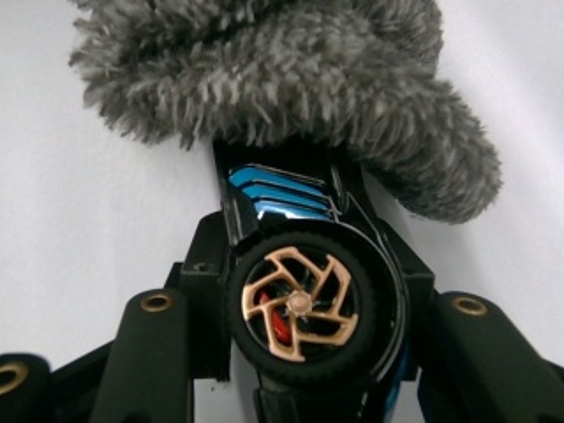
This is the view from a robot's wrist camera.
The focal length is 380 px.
What's the camera's distance to pixel (18, 371)? (in millimetres) Tell me briefly.

The camera is separated from pixel (18, 371) by 53mm.

What's the camera's distance to the black toy car at (279, 189)? (in millimetres) Use a full sentence.

Along the camera's viewing axis, the black toy car at (279, 189) is 83mm out.

I want the depth gap: how far behind pixel (150, 326) is pixel (557, 50)? (in millimetres) Tell me briefly.

The difference in camera distance, pixel (557, 50) minus pixel (150, 326), is 119mm.

If you measured from the camera, how much farther would pixel (18, 154) be than pixel (408, 284)? (in millimetres) Use a full sentence.

Relative to the camera, pixel (18, 154) is deeper than pixel (408, 284) by 70mm.

Tell me the distance from the viewpoint to pixel (53, 314). (in millimetres) Tell me briefly.

The photo places pixel (53, 314) at a depth of 115mm.

Could you estimate how far pixel (332, 237) is from the camera? (in millimetres) Tell me briefly.

Along the camera's viewing axis, pixel (332, 237) is 74mm out.

